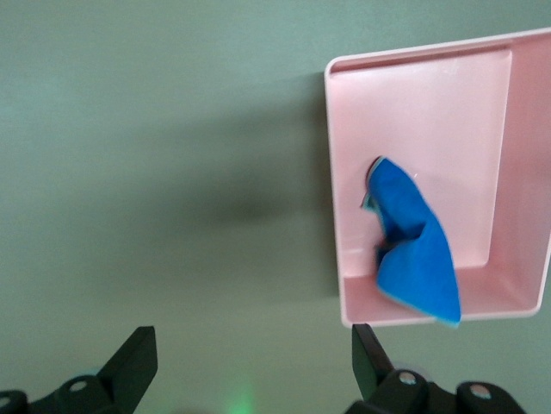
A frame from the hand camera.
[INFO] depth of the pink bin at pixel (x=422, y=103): 0.425 metres
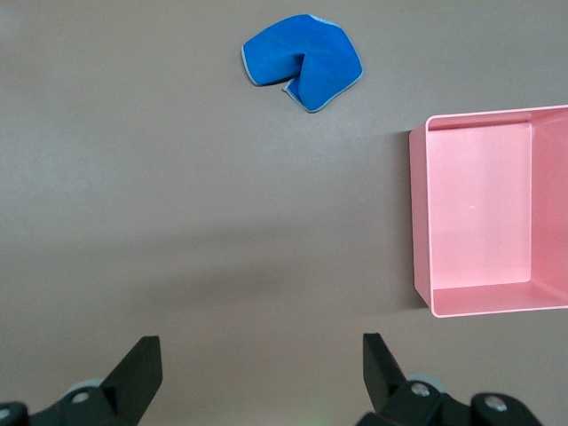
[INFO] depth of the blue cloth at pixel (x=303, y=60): 0.562 metres
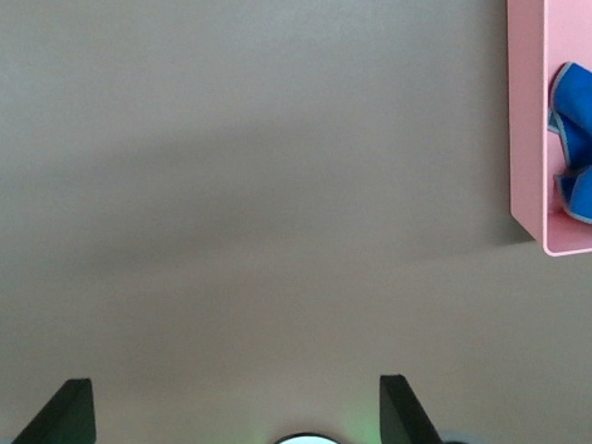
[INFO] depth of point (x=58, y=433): 0.123 metres
